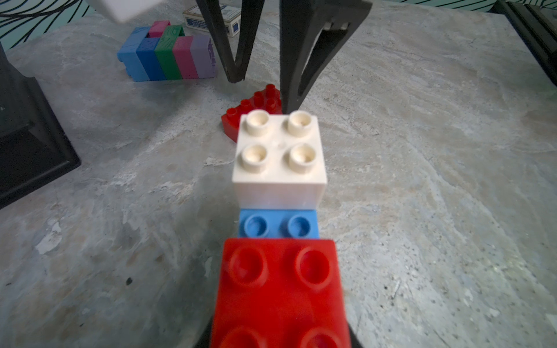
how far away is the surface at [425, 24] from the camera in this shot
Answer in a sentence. That's 32.4cm.
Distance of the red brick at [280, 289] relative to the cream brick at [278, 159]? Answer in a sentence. The distance is about 3.8cm.
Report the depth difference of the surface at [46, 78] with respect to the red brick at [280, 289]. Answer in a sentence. The surface at [46, 78] is farther by 19.6cm.
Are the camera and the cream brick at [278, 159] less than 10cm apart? yes
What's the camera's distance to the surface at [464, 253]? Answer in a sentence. That's 12.9cm.
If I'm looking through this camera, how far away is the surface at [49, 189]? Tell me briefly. Approximately 15.9cm.
